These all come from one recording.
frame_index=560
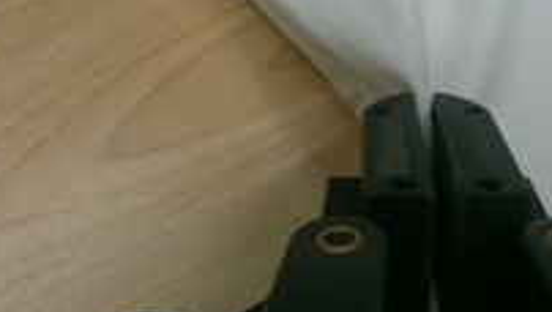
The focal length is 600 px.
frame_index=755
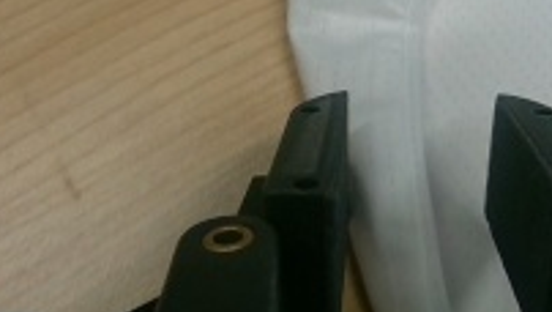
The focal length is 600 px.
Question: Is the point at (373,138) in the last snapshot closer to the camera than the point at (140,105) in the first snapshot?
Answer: yep

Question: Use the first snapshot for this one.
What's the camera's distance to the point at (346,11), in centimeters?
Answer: 11.9 cm

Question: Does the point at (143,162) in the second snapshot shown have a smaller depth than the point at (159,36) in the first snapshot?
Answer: yep

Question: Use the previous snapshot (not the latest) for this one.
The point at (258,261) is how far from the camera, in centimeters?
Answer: 11.9 cm

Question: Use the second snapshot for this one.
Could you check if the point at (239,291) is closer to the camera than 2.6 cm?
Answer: nope

